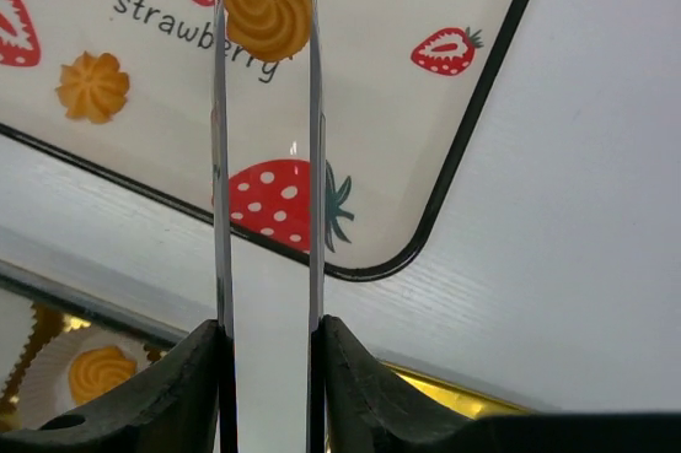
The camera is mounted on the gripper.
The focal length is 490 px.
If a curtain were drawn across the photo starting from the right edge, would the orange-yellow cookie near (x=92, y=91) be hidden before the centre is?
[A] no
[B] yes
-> A
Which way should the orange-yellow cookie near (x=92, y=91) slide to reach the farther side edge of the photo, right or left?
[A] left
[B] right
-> B
